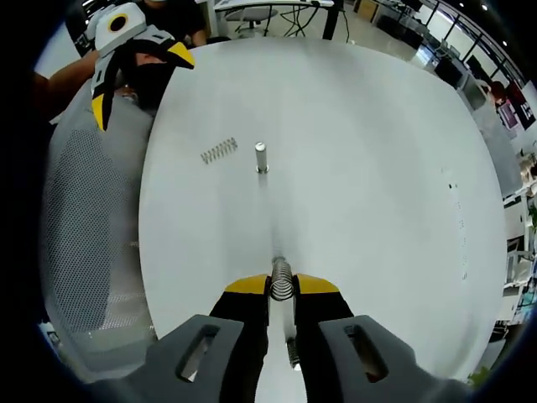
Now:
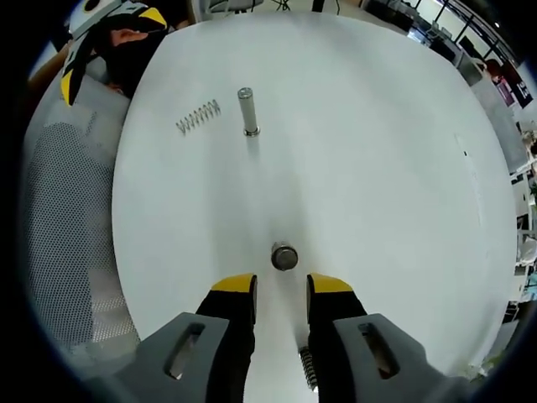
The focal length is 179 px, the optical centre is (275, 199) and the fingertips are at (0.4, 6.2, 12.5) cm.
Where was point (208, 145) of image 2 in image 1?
[227, 177]
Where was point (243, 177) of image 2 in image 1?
[254, 206]
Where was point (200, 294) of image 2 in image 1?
[214, 296]
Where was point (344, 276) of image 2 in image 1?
[330, 278]
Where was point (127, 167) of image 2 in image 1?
[152, 186]
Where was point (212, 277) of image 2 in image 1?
[223, 280]
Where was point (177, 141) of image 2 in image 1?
[199, 170]
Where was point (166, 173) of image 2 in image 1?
[191, 197]
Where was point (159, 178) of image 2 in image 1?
[184, 200]
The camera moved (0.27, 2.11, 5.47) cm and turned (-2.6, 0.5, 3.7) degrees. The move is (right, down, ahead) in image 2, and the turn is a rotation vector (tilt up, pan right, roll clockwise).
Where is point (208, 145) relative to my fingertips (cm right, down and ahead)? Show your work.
Match in image 1: (227, 177)
Lens distortion: too large to triangulate
Depth by eye ≈ 16.9 cm
Right of the camera ≈ -7.0 cm
Down from the camera ≈ -5.5 cm
Offset = (right, down, depth) - fingertips = (-7.0, -5.5, 16.9) - (0.4, 6.2, 12.5) = (-7.4, -11.7, 4.4) cm
Would the fingertips close on that exact spot? no
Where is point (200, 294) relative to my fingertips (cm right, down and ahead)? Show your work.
Match in image 1: (214, 296)
Lens distortion: too large to triangulate
Depth by eye ≈ 13.6 cm
Right of the camera ≈ -6.8 cm
Down from the camera ≈ 8.7 cm
Offset = (right, down, depth) - fingertips = (-6.8, 8.7, 13.6) - (0.4, 6.2, 12.5) = (-7.2, 2.5, 1.1) cm
Would the fingertips close on that exact spot? no
